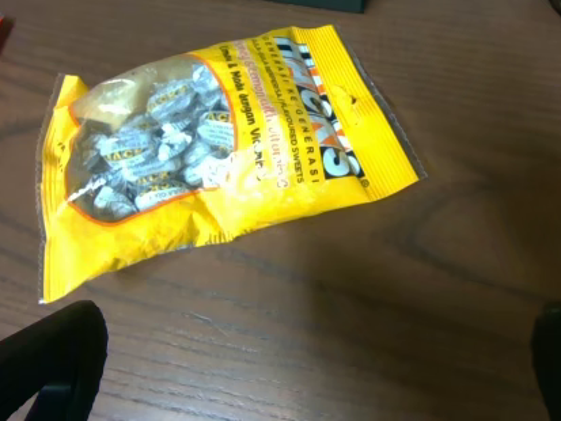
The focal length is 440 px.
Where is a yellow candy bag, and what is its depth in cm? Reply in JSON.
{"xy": [241, 137], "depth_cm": 18.8}
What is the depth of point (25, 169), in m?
0.230
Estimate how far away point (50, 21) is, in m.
0.267
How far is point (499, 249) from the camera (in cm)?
20.1
